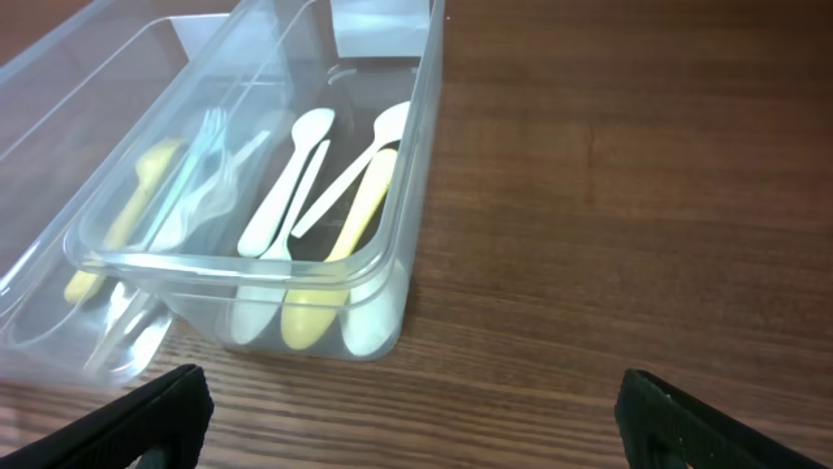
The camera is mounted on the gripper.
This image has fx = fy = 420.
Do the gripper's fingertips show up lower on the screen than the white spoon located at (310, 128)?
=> yes
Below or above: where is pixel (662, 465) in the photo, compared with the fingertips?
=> below
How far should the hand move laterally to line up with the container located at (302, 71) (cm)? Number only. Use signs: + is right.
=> -10.1
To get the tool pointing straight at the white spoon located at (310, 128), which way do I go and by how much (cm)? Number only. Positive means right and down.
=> (-8.6, -0.5)
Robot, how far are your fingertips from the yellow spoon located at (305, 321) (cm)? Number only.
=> 10.2
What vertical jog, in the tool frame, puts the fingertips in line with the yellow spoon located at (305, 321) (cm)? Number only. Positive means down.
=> 4.1
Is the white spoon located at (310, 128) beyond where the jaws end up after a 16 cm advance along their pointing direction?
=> yes
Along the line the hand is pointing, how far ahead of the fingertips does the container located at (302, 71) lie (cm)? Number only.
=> 33.1
